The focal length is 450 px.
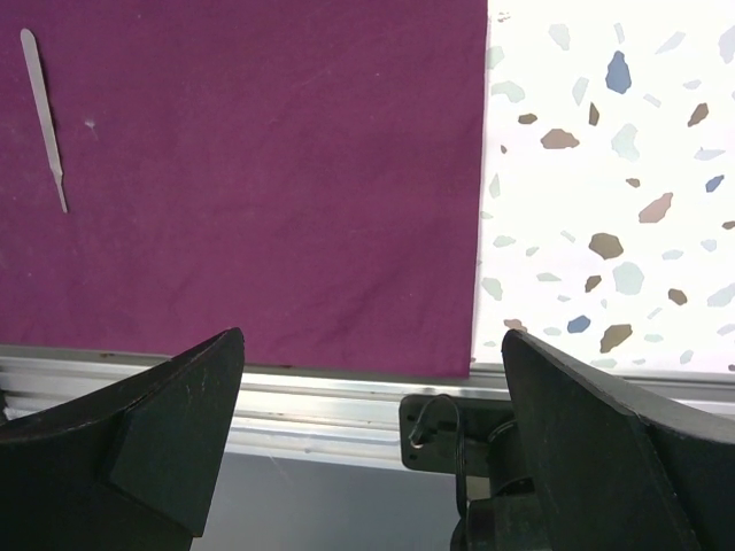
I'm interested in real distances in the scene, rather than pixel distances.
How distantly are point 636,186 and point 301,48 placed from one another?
0.21 m

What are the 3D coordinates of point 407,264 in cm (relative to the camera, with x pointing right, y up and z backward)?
(2.1, 1.2, -31.0)

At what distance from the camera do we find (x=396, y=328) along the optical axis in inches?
13.04

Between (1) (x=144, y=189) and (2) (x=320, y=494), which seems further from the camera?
(2) (x=320, y=494)

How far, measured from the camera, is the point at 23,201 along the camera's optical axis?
1.154 ft

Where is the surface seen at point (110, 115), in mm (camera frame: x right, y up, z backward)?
(-184, 116, -309)

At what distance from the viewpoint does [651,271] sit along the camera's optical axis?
0.28m

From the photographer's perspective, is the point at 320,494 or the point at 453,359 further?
the point at 320,494

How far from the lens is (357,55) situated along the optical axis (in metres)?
0.26

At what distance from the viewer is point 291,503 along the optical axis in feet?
1.41

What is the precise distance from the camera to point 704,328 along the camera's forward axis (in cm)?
28.9

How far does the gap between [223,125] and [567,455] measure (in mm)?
282

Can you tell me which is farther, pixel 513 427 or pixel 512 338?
pixel 513 427

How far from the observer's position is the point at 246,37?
0.891 ft

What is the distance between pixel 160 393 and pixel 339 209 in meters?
0.23

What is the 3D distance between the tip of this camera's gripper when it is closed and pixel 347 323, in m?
0.19

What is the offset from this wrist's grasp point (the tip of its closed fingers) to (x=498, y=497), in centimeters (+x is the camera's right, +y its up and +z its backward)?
(7.0, -10.3, -10.3)

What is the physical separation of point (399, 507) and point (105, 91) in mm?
404

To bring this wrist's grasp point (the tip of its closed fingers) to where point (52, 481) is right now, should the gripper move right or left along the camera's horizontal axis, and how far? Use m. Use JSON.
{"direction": "left", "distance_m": 0.043}

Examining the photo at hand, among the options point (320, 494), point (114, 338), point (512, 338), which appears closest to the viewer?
point (512, 338)

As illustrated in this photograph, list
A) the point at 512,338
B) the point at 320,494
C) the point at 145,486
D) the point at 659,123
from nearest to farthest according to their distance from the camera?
the point at 145,486
the point at 512,338
the point at 659,123
the point at 320,494

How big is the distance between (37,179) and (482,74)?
13.15 inches

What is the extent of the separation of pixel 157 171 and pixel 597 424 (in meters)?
0.32

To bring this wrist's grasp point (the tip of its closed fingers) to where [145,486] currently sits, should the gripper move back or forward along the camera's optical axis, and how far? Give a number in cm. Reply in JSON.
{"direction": "back", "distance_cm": 6.4}

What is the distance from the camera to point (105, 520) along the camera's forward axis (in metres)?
0.07

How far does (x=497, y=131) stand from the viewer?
267 millimetres

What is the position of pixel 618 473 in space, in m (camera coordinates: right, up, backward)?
(0.042, -0.033, -0.078)
